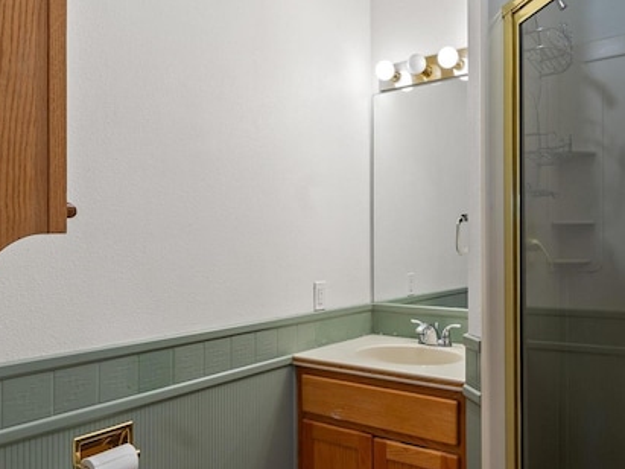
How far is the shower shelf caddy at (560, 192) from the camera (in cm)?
127.2
